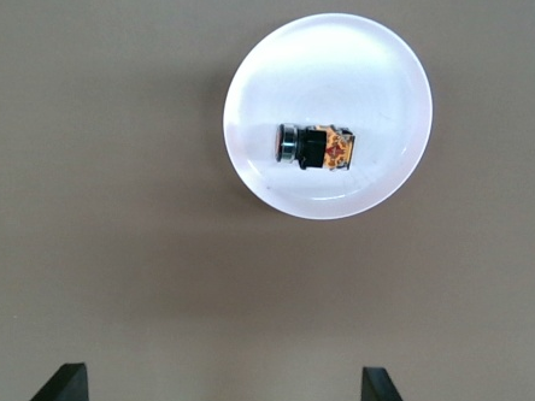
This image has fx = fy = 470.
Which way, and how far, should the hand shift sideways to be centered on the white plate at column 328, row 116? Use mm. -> Should be 76 millimetres to the right.
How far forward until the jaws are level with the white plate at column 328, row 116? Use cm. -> Something like 27.7 centimetres.
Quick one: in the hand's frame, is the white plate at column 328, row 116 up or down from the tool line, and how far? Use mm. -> It's 113 millimetres up in the gripper's frame.
